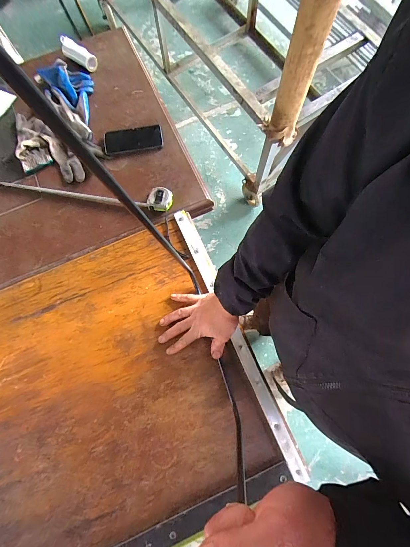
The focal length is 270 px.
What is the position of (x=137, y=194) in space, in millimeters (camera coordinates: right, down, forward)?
(-184, -215, 725)

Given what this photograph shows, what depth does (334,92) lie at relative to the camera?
975 mm

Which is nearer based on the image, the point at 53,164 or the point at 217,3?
the point at 53,164

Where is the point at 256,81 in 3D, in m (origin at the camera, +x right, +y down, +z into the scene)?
(0.341, -1.279, 1.782)

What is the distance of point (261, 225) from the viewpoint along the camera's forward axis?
0.398 meters

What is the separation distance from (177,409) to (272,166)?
1077 millimetres

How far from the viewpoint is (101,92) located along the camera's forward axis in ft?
2.637

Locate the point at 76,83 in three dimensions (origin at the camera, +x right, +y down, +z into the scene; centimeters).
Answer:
(-38.4, -56.8, 79.8)

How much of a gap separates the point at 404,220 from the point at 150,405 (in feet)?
1.892

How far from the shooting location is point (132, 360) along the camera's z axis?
60.9 centimetres

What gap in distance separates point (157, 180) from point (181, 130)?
117.1 centimetres

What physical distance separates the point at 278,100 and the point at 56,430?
1.051 m

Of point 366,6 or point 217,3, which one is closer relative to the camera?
point 366,6

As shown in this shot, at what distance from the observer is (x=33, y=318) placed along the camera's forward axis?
2.101 ft

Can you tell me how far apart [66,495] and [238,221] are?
1.265 m

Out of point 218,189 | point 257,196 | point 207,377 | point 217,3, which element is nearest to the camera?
point 207,377

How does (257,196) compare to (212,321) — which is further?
(257,196)

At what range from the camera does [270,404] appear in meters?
0.570

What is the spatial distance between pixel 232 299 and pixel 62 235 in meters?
0.476

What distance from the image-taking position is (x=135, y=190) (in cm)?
72.5

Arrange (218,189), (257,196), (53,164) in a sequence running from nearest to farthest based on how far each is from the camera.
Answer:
(53,164), (257,196), (218,189)

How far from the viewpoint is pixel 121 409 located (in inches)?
22.97

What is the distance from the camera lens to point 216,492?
0.533 metres
